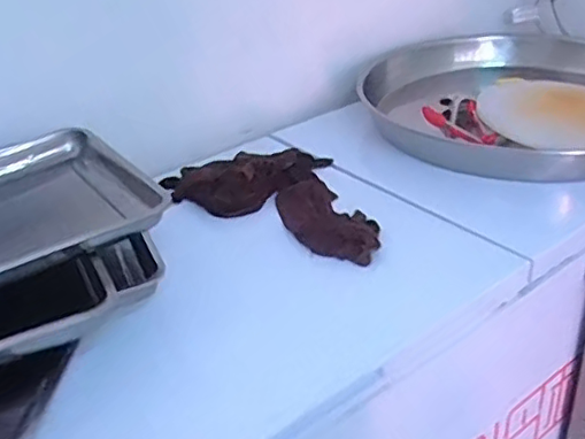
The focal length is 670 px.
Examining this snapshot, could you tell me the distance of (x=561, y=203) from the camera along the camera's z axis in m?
1.31

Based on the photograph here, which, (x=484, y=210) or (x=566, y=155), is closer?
(x=566, y=155)

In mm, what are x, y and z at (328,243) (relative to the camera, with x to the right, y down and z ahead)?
(58, 38, 1071)

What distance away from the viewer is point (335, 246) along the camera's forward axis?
42.07 inches

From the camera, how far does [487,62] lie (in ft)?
5.29

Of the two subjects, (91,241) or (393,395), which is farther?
(393,395)

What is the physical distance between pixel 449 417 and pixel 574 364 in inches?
11.38

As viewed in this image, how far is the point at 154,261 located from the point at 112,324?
104 millimetres

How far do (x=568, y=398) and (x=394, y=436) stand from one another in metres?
0.40

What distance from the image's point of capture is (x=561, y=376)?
1260mm

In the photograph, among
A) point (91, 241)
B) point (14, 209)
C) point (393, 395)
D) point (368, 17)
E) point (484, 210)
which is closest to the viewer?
point (91, 241)

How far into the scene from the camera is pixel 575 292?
1.15m

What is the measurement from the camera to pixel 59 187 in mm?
1014

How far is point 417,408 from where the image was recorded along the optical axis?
1.16m

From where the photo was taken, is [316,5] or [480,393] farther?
[316,5]

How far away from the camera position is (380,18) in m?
2.03

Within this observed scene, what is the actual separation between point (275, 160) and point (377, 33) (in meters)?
0.94

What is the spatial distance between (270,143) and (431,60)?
455 millimetres

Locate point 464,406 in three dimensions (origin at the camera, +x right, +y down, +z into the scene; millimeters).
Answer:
(307, 333, 1173)

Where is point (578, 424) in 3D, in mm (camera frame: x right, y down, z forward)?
(565, 405, 1287)

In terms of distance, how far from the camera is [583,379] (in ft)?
4.09

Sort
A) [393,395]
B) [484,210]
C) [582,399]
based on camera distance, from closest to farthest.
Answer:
[393,395] < [582,399] < [484,210]

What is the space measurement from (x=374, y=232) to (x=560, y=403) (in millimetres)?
547
